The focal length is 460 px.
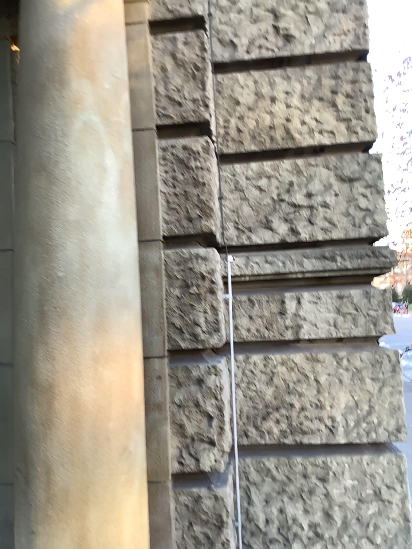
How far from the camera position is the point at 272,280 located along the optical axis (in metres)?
2.43

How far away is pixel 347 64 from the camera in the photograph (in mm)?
2434

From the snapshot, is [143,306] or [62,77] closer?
[62,77]

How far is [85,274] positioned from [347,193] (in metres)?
1.54

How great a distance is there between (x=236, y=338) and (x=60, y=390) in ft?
3.86

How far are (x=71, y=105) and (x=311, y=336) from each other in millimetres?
1575

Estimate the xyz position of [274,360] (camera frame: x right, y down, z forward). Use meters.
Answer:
(0.35, 0.47, 2.31)

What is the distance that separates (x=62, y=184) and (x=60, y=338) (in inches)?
18.6

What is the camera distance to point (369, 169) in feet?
7.79

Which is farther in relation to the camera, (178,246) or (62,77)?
(178,246)

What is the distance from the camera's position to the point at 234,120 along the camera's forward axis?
2.46 meters

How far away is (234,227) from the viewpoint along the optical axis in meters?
2.43

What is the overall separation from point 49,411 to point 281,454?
1.37m

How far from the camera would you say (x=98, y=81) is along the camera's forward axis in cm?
150

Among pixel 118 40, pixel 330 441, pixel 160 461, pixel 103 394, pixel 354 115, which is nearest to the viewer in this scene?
pixel 103 394

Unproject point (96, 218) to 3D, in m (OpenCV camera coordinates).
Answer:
(-0.34, -0.16, 1.43)

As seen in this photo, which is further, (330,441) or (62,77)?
(330,441)

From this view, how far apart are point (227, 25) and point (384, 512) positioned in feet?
8.68

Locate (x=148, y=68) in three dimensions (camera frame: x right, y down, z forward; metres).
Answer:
(-0.26, -0.92, 2.09)

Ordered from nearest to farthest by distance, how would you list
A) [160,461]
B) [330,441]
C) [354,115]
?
[160,461]
[330,441]
[354,115]

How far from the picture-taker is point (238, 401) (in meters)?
2.31

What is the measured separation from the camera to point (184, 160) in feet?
6.75

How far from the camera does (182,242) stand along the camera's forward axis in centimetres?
202
